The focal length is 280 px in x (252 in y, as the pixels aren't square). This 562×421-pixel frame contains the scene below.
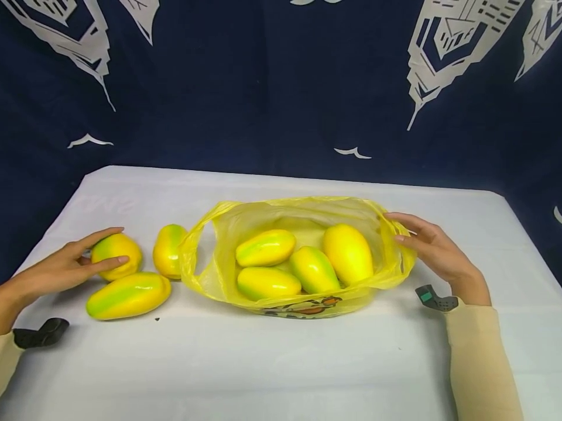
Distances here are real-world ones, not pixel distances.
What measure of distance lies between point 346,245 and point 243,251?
7.03 inches

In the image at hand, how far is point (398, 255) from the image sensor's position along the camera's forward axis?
1.420 feet

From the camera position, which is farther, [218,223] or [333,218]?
[333,218]

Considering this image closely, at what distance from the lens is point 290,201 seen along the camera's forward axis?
0.456 meters

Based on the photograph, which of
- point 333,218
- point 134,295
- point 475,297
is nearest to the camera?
point 475,297

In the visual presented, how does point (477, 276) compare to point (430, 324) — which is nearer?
point (477, 276)

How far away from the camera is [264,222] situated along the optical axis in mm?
569

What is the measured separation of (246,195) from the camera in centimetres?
66.4

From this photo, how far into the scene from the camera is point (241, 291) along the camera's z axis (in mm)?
461

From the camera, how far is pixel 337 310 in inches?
17.99

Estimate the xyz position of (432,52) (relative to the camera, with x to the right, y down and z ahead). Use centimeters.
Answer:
(24.2, -28.2, 42.4)

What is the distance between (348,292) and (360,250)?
3.64 inches

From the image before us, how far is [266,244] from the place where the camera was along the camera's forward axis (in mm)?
490

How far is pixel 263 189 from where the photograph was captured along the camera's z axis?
2.220 ft

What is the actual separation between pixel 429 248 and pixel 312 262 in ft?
0.611

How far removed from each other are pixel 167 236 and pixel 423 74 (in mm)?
536

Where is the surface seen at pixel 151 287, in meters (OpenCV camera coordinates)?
(-0.193, 0.128, 0.442)

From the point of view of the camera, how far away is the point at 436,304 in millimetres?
392

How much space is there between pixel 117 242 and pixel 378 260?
446 mm

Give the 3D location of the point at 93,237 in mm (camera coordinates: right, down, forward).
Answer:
(-295, 48, 476)

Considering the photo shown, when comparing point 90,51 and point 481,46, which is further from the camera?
point 90,51

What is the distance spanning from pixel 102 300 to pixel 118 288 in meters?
0.027

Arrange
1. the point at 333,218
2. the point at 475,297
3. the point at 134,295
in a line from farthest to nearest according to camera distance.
the point at 333,218, the point at 134,295, the point at 475,297
